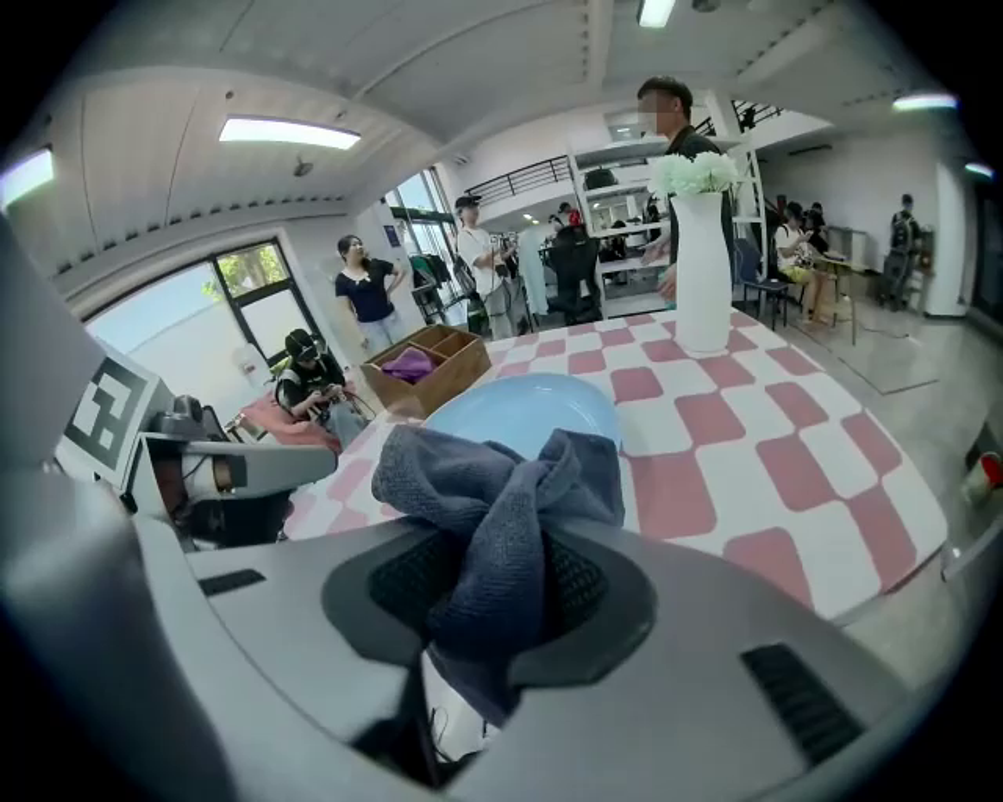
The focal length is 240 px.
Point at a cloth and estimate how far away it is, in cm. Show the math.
Location: (412, 365)
Edge pixels: (395, 377), (427, 354)
Size in pixels = sqrt((427 - 395)^2 + (377 - 354)^2) = 39 px
Real size ≈ 6.7 cm
Distance = focal length * real size / size in pixels = 240 * 6.7 / 39 = 41.2 cm
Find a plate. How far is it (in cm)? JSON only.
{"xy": [517, 414], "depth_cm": 32.6}
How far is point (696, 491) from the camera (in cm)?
15.9
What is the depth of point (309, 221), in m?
2.369
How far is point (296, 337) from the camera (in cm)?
122.0
